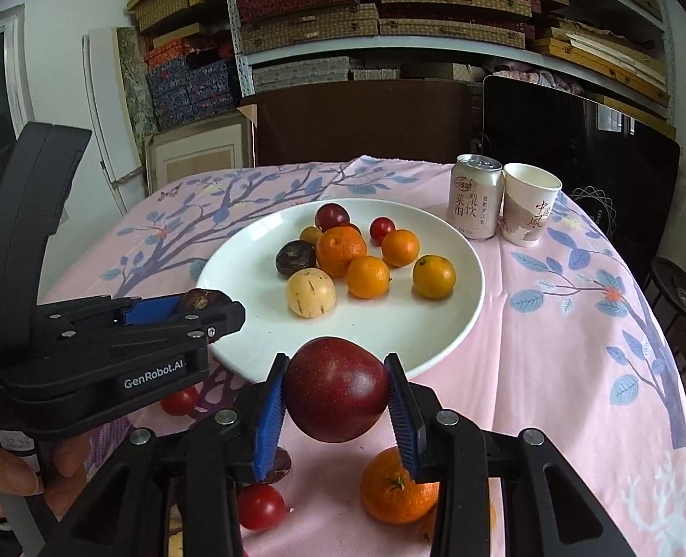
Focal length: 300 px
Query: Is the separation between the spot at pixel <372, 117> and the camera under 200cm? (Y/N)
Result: Y
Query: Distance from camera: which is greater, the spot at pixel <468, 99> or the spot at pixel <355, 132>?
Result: the spot at pixel <355, 132>
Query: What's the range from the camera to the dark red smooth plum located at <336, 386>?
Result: 9.4cm
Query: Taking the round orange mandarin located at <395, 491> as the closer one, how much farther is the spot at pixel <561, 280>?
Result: 13.6cm
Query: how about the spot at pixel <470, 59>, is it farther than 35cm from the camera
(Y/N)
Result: Y
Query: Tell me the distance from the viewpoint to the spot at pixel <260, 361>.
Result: 21.0cm
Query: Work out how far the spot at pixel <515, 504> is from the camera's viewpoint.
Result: 4.8cm
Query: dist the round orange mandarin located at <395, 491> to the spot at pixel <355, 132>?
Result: 110.5cm
